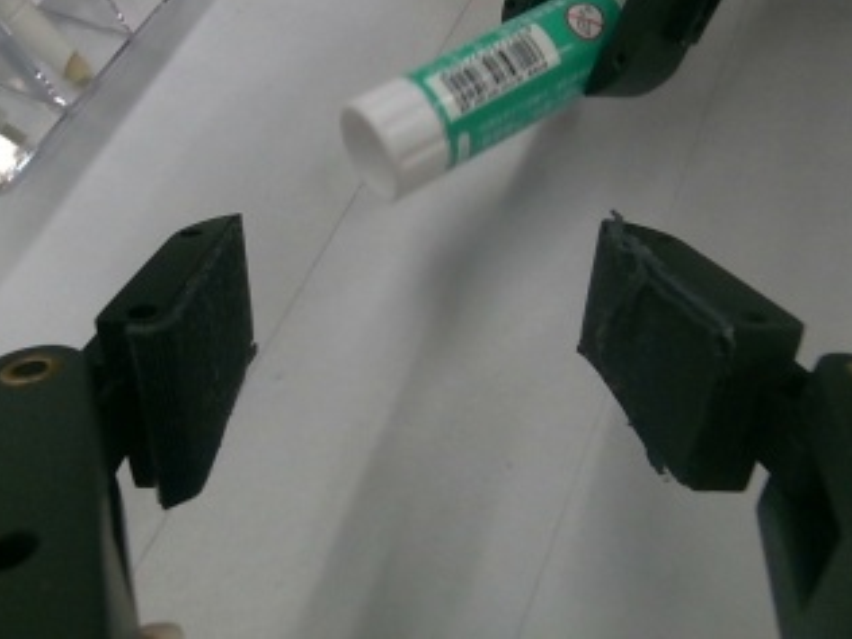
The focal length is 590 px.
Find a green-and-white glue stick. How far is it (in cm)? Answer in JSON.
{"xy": [421, 122], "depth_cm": 12.5}
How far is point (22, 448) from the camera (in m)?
0.063
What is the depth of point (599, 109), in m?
0.192
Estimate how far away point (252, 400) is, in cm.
16.7
